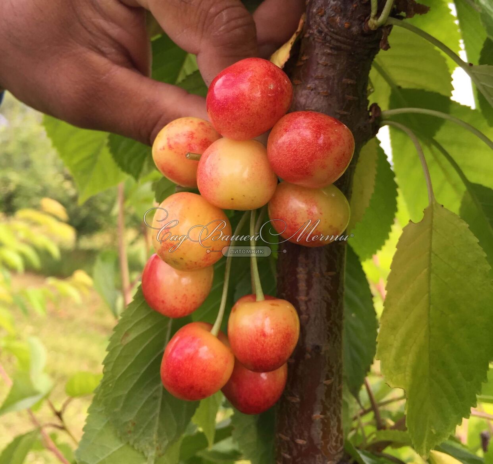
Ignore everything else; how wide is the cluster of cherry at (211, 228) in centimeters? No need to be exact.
6 centimeters.
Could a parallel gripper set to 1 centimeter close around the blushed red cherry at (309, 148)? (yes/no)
No.
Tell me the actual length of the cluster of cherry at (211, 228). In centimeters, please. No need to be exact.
10 centimeters.
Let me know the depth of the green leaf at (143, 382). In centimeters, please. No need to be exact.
27 centimeters.
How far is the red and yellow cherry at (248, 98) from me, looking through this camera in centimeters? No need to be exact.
21 centimeters.
